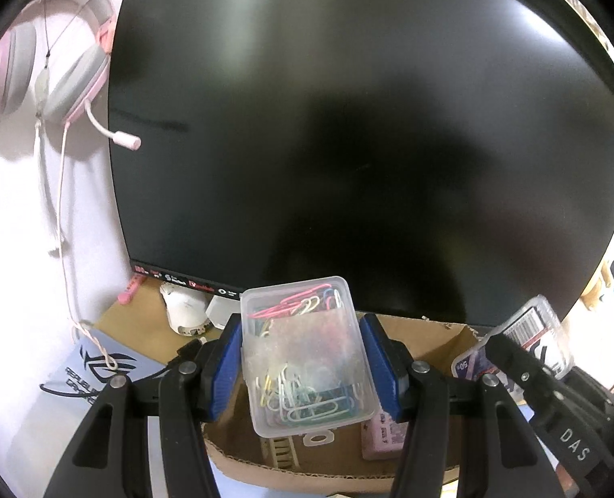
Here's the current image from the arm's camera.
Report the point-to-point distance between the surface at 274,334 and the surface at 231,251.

around 0.126 m

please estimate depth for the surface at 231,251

around 0.212 m

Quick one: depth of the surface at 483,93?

around 0.114 m

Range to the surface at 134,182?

around 0.184 m

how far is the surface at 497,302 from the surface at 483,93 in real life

around 0.208 m

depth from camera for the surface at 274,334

around 0.103 m

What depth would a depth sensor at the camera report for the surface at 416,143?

around 0.146 m

